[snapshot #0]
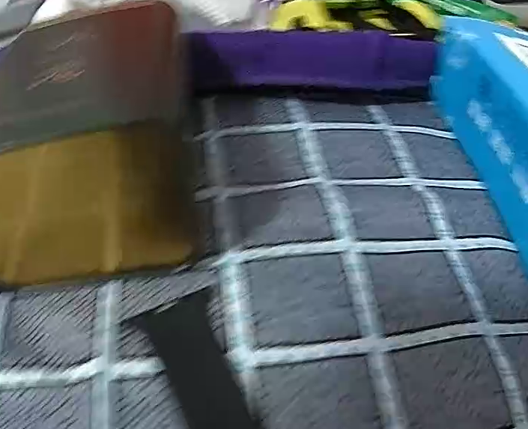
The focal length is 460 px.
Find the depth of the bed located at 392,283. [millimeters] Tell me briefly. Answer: Depth: 155 mm.
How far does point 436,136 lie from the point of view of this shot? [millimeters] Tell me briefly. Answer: 226 mm from the camera.
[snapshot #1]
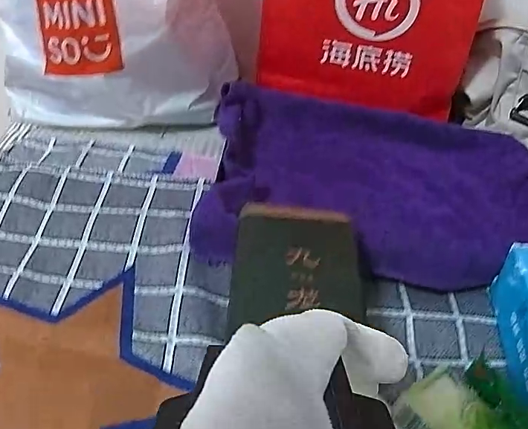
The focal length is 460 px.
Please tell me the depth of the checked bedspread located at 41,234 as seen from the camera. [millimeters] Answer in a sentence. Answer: I'd say 345 mm.
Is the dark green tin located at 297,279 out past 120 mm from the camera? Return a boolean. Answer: True
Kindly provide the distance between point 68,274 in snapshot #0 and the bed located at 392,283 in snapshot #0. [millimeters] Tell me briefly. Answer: Approximately 112 mm.
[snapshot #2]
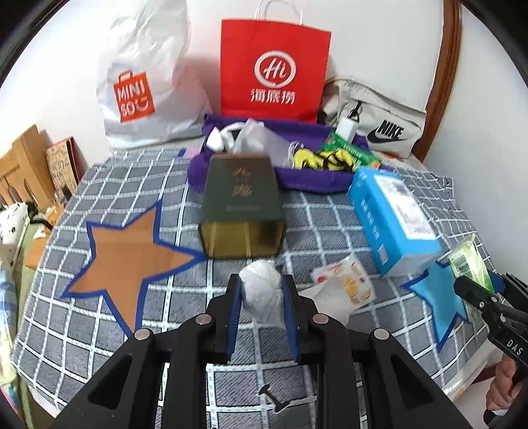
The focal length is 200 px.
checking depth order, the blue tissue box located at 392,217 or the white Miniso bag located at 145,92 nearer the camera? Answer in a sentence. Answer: I'd say the blue tissue box.
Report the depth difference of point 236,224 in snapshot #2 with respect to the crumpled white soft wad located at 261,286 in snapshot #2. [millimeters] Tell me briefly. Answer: 67 mm.
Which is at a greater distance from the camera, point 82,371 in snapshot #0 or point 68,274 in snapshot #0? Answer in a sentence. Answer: It's point 68,274 in snapshot #0.
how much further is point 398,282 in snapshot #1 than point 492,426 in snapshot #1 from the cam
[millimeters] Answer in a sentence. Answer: Point 398,282 in snapshot #1 is 116 mm farther back.
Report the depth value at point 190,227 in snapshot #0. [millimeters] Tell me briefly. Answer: Approximately 145 mm.
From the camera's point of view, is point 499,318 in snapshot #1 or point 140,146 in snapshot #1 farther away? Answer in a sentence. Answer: I'd go with point 140,146 in snapshot #1.
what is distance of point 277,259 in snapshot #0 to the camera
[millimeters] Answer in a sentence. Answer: It's 161 mm away.
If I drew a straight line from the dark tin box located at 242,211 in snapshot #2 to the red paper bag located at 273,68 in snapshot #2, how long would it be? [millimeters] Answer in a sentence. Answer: I'd say 346 mm.
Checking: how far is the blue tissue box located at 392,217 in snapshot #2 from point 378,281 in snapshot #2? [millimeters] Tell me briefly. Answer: Roughly 79 mm.
